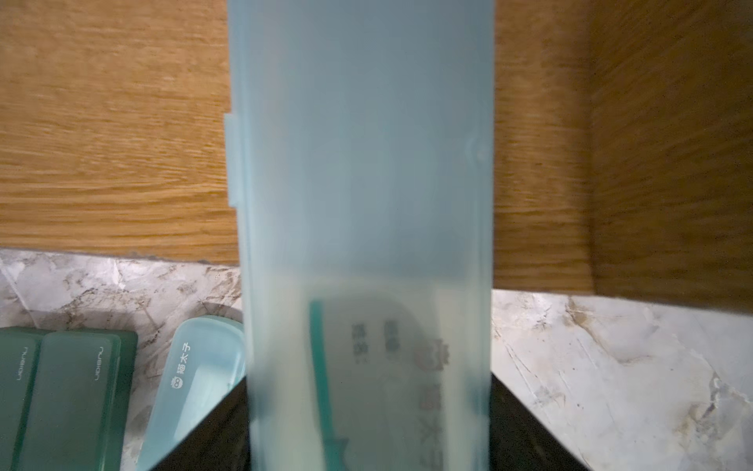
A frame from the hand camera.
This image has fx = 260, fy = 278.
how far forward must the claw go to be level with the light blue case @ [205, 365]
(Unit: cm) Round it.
approximately 10 centimeters
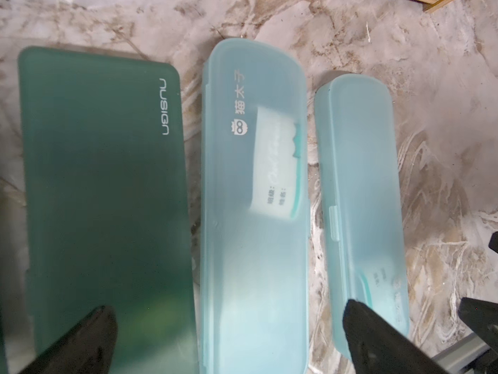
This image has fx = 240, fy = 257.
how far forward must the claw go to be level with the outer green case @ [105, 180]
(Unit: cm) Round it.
approximately 3 centimeters
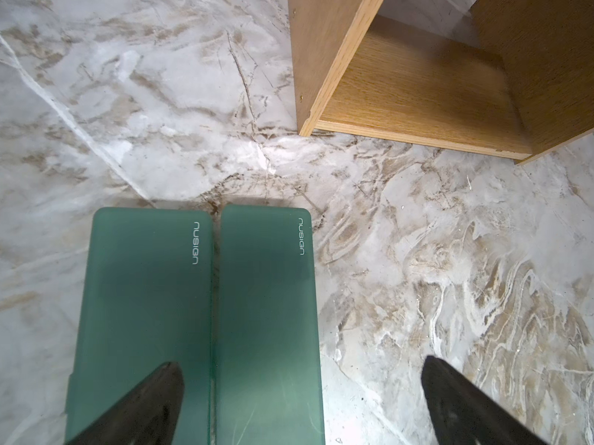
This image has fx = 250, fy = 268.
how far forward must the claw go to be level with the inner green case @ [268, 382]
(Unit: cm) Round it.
approximately 4 centimeters
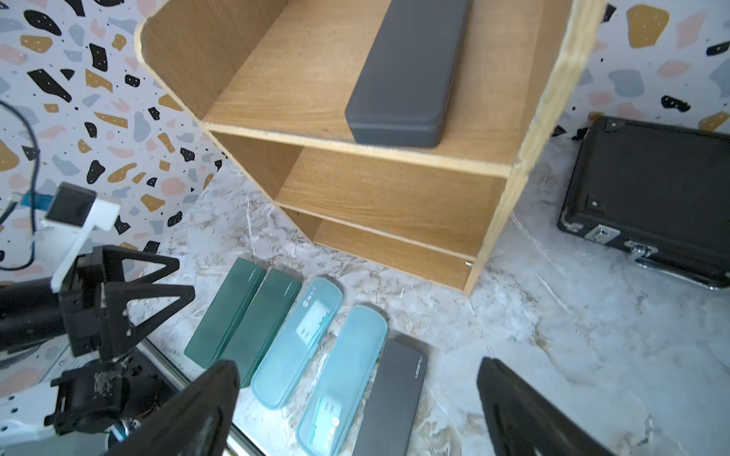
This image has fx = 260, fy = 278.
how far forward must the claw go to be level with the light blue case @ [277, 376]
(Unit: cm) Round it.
approximately 22 centimeters
